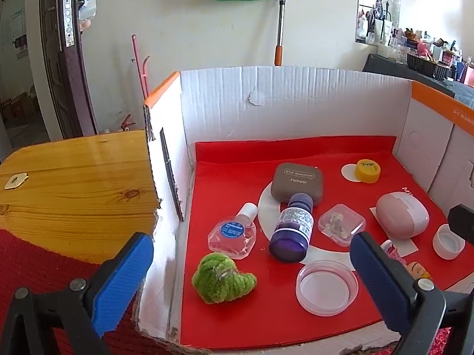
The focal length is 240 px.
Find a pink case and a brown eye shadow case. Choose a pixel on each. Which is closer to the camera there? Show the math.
Pink case: at (400, 215), depth ≈ 17.2 cm
Brown eye shadow case: at (297, 182), depth ≈ 22.4 cm
Depths: 17.2 < 22.4
Closer to the camera: pink case
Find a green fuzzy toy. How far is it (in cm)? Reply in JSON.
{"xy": [222, 278], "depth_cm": 13.2}
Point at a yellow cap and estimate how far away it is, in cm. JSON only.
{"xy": [367, 170], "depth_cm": 24.3}
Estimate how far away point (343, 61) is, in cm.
110.7
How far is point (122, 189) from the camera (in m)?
0.24
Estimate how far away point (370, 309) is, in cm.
12.7
